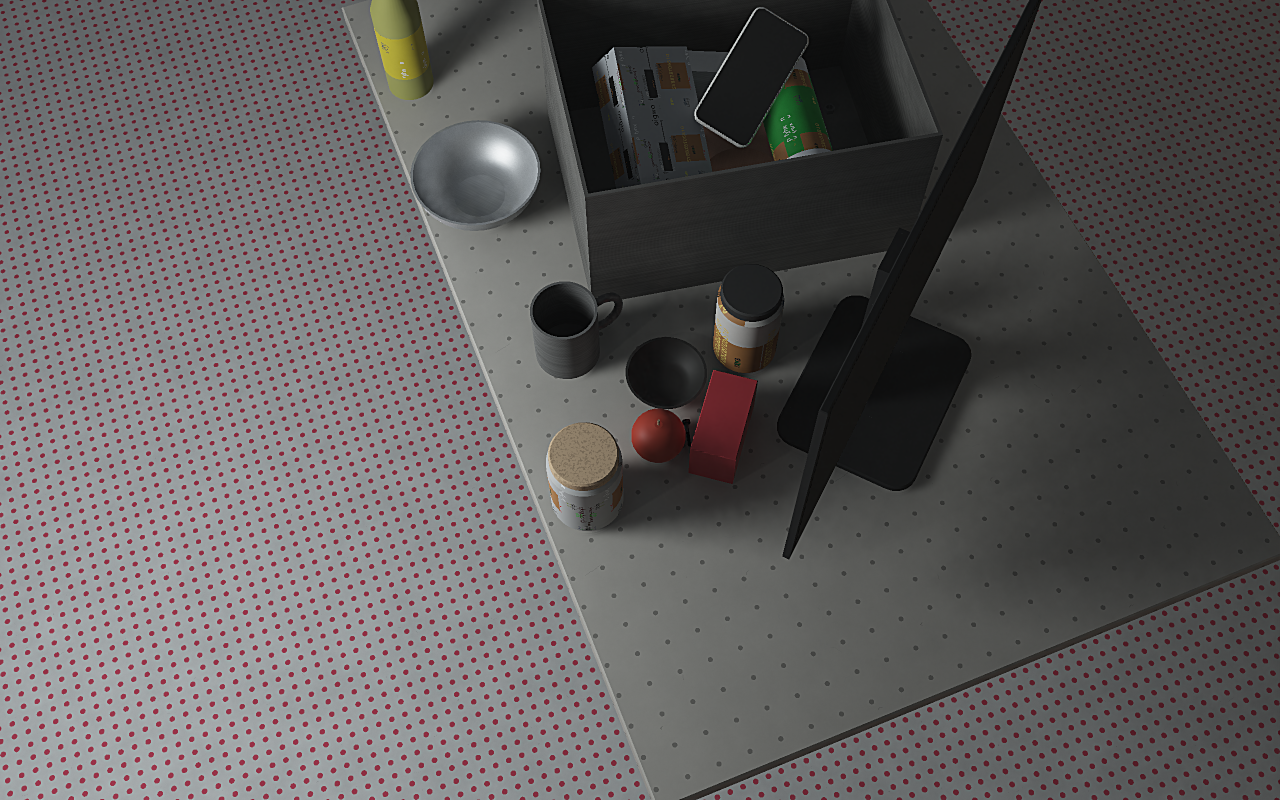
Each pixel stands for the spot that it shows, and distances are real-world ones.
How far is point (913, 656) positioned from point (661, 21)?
32.10 inches

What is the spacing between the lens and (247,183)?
2.65m

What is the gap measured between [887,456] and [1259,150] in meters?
1.58

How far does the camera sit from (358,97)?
2745 millimetres

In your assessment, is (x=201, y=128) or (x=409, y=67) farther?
(x=201, y=128)

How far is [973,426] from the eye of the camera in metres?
1.57

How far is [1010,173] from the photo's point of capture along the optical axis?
1.73m

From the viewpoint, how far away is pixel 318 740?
2148mm

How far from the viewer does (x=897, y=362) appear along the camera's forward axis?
1.60m

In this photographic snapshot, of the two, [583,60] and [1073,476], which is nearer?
[1073,476]

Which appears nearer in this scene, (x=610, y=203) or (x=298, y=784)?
(x=610, y=203)

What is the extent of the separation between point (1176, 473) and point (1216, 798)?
0.83m

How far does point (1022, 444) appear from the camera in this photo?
1.56 metres

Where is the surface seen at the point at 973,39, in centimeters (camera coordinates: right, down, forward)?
(69.1, -74.7, 281.1)

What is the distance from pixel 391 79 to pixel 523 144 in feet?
0.69

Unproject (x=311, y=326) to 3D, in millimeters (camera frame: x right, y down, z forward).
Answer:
(-605, -135, 2498)

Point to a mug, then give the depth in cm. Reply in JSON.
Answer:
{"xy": [568, 319], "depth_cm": 162.1}

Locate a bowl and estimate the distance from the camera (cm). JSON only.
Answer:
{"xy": [475, 175], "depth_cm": 173.0}

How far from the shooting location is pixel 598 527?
1500 mm
